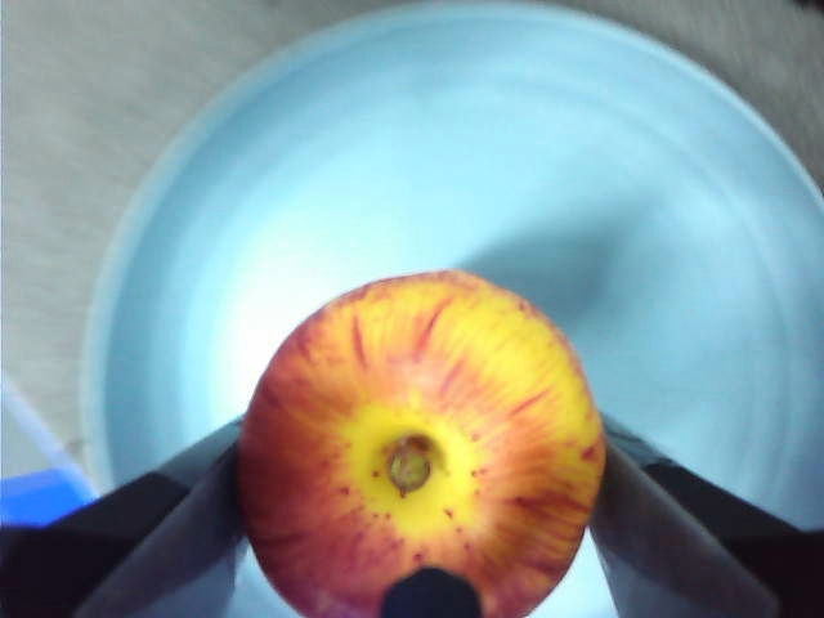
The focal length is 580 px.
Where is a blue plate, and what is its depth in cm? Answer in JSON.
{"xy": [531, 147], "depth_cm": 16.7}
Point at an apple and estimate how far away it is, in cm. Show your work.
Position in the image: (421, 431)
Edges: (238, 444), (604, 444)
Span in the image = 604 − 238 = 366 px
Physical span ≈ 6.5 cm
Distance = focal length × physical span / span in the image = 580 × 6.5 / 366 = 10.3 cm
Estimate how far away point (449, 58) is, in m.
0.16
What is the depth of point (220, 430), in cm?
11.4
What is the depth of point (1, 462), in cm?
19.4
